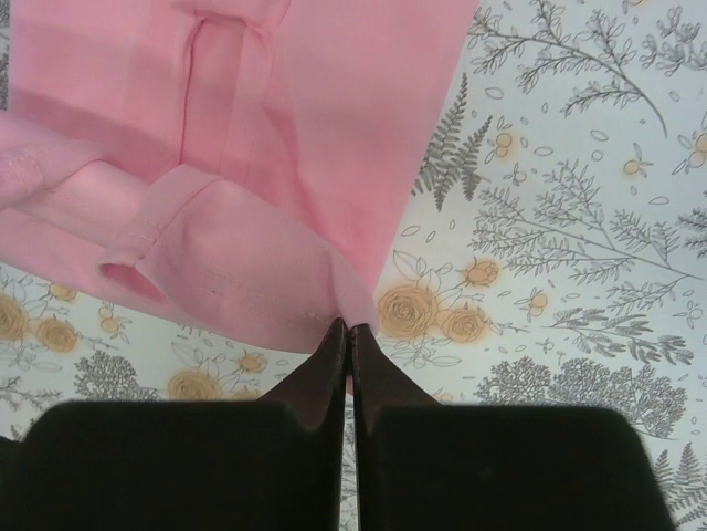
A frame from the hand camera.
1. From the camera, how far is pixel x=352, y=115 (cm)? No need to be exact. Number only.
24
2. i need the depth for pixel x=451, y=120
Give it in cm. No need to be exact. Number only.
25
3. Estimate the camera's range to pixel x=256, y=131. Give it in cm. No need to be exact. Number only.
25
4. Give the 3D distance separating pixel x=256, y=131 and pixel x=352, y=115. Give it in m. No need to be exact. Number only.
0.06
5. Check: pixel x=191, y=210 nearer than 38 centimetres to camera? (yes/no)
Yes
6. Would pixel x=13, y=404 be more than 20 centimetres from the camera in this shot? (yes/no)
Yes
